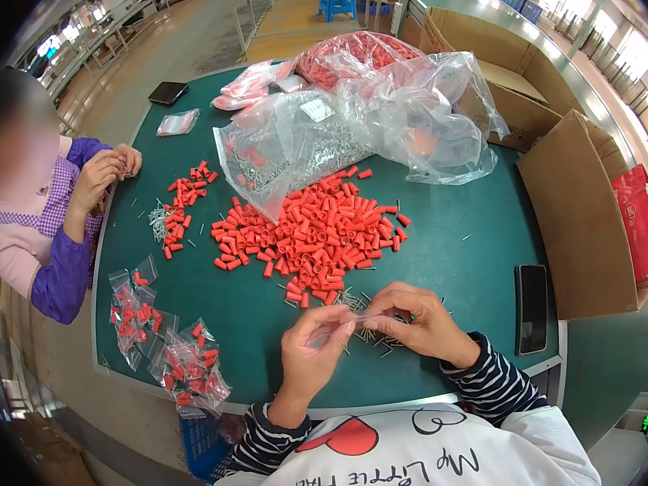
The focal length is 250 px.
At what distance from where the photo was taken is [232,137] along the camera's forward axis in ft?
1.185

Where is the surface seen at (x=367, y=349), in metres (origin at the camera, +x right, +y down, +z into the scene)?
(0.060, 0.153, 0.330)

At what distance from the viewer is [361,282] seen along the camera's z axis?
0.358 meters

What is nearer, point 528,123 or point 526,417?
point 526,417

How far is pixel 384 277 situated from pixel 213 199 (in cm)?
32.0

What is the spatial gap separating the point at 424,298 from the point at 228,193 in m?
0.353

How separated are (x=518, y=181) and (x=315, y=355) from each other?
50.7 centimetres

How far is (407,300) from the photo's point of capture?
9.93 inches

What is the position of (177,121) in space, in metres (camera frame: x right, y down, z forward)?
(-0.356, -0.289, 0.471)

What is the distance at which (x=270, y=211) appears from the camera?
1.176 ft

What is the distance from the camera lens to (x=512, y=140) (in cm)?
38.7

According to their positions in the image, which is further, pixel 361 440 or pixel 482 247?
pixel 482 247

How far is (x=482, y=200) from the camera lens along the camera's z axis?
39.0 centimetres

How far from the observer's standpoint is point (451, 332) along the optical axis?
0.241m

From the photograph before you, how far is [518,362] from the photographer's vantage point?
0.290m

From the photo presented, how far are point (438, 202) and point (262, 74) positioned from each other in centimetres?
45.7

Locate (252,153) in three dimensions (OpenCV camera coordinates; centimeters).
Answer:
(-13.2, -16.3, 42.2)

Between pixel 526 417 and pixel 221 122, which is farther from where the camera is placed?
pixel 221 122

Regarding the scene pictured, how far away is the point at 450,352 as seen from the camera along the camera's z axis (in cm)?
23.6

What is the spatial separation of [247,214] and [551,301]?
57.4 centimetres

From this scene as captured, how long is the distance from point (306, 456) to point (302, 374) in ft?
0.336
